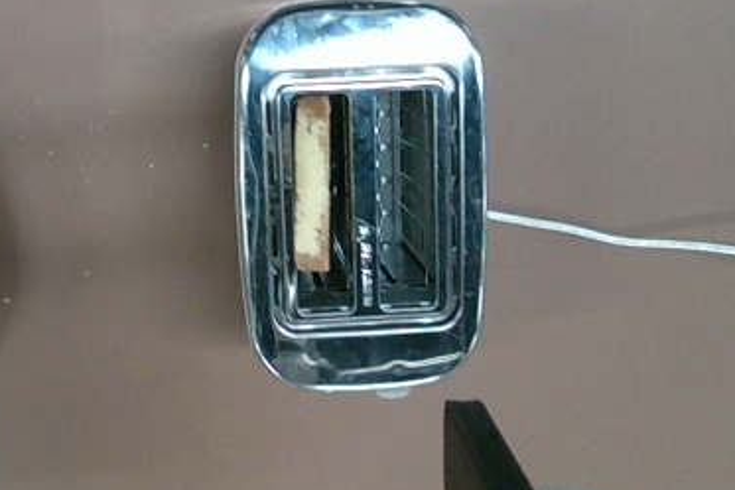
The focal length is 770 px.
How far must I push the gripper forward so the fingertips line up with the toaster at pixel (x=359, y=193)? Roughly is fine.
314 mm.
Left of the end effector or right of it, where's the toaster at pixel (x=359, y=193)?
Right.
